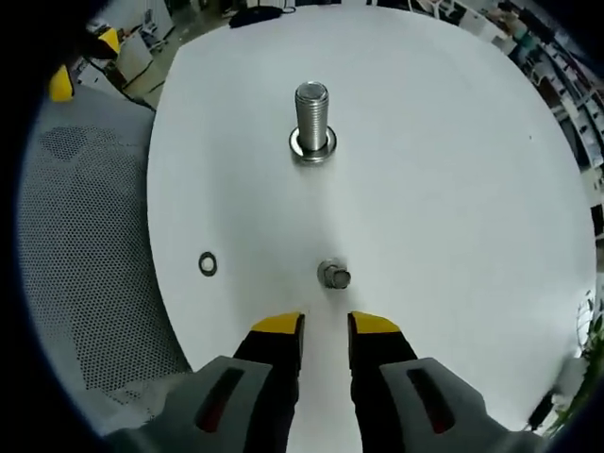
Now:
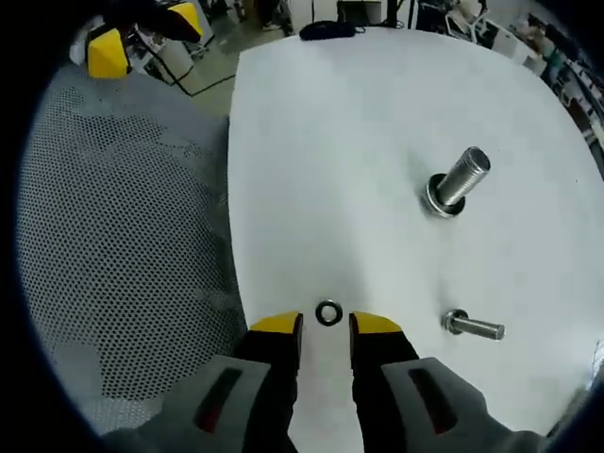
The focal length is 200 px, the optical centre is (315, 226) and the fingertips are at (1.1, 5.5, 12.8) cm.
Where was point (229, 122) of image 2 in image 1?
[156, 115]
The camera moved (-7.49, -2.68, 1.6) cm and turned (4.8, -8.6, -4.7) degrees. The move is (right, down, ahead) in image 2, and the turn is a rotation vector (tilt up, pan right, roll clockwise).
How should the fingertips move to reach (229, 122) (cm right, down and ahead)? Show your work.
Match in image 1: (156, 115)
Lens distortion: too large to triangulate
Depth by eye ≈ 21.8 cm
Right of the camera ≈ -11.2 cm
Down from the camera ≈ -13.6 cm
From the fingertips = (right, down, depth) - fingertips = (-11.2, -13.6, 21.8) - (1.1, 5.5, 12.8) = (-12.3, -19.1, 9.0) cm
Between the fingers? no
